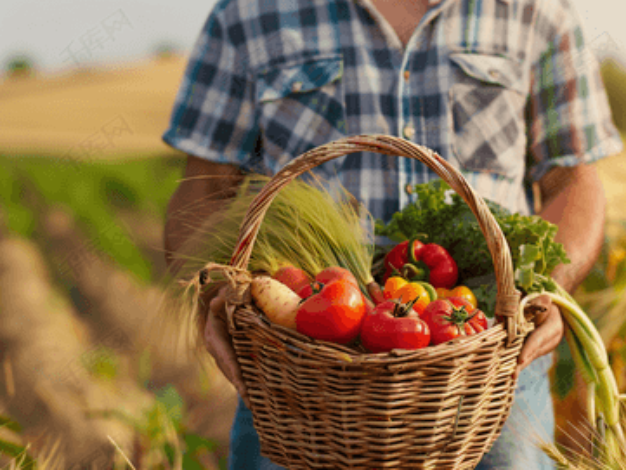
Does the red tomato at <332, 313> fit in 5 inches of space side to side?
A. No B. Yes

B

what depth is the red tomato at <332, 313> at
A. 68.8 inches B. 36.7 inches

B

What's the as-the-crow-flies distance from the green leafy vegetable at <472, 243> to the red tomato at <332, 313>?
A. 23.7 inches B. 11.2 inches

B

